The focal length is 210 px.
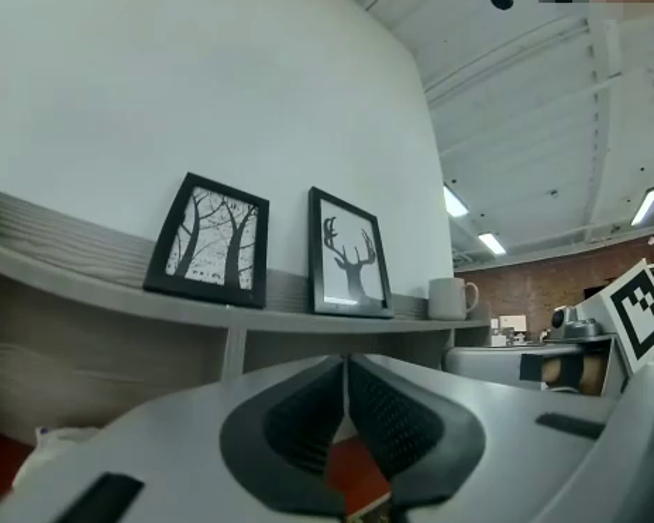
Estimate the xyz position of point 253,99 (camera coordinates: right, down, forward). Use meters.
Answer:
(-0.132, -0.273, 0.300)

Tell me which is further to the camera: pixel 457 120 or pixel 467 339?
pixel 457 120

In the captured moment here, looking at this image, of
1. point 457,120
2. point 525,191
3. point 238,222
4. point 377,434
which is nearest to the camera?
point 377,434

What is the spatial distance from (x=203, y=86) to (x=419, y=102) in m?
0.99

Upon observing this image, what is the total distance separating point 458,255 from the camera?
476.6 cm

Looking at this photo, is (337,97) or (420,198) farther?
(420,198)

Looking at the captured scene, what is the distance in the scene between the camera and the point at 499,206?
272.0 centimetres

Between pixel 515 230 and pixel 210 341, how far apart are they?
497.2 centimetres

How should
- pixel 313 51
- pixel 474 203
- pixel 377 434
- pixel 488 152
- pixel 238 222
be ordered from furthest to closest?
pixel 474 203 > pixel 488 152 > pixel 313 51 > pixel 238 222 > pixel 377 434

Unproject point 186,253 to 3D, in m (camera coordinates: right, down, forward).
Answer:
(-0.137, -0.007, 0.191)

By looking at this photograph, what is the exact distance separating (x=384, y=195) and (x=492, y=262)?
582.6 centimetres

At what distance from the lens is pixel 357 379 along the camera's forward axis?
9.9cm

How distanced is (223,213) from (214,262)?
6.7 centimetres

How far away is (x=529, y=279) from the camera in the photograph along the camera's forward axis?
12.454 ft

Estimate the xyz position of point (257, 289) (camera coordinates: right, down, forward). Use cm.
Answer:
(-7.3, 3.0, 21.8)

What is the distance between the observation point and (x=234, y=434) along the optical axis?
0.05 m

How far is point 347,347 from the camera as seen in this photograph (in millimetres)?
341

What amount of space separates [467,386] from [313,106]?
49.6cm

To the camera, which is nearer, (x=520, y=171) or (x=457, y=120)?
(x=457, y=120)

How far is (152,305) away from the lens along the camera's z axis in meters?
0.10

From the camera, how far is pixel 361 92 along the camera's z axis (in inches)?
19.99

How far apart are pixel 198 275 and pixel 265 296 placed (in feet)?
0.23

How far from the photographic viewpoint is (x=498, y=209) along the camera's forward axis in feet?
9.21
